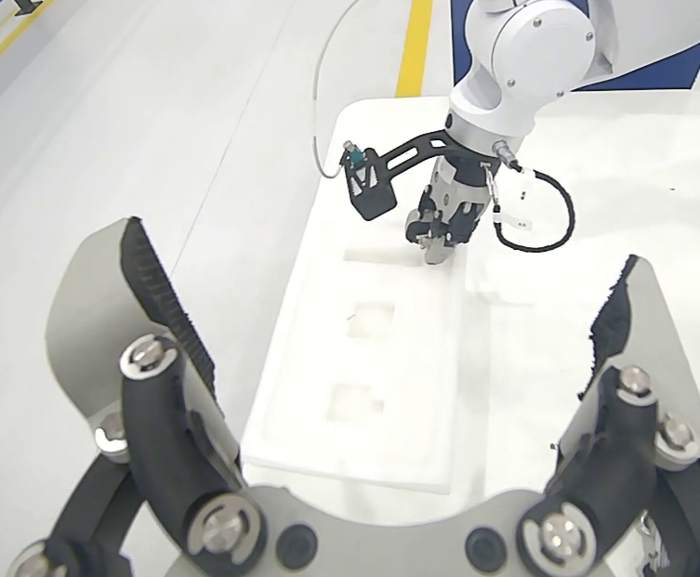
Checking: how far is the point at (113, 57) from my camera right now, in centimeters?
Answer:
Around 218.7 centimeters.
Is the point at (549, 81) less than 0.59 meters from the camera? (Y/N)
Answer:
Y.
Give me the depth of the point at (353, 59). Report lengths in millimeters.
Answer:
Roughly 1773 millimeters.
